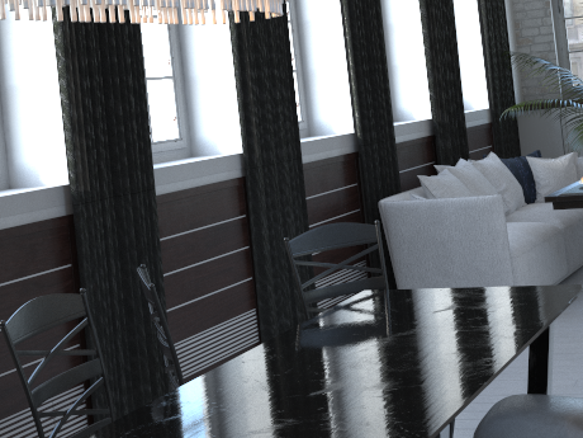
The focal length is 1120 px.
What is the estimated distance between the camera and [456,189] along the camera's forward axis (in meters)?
7.82

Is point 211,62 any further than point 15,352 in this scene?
Yes

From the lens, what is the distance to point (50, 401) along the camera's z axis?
4824mm

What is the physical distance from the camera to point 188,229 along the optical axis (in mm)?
5800

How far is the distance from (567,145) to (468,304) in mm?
7160

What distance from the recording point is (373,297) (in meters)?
4.33

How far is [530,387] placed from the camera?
12.5 ft

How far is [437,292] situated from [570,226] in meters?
4.19

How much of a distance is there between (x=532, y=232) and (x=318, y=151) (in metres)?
1.59

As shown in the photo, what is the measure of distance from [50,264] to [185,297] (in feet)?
3.46

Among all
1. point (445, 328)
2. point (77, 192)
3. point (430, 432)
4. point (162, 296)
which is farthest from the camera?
point (162, 296)

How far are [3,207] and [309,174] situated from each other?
2782 mm

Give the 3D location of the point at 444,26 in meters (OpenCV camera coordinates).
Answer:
(1.27, -1.59, 9.21)

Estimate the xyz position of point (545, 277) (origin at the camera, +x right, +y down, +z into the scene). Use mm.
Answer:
(1678, 378, 7521)

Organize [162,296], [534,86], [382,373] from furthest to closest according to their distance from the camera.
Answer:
[534,86] → [162,296] → [382,373]

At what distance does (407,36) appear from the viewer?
9026 mm

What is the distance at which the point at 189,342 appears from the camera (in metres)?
5.77

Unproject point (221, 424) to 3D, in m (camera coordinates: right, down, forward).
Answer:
(-0.17, 0.50, 2.85)

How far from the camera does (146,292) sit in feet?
12.5

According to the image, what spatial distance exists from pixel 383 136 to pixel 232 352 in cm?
234

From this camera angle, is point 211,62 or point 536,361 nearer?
point 536,361

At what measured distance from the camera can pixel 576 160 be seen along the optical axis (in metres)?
9.12

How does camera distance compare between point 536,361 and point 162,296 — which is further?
point 162,296
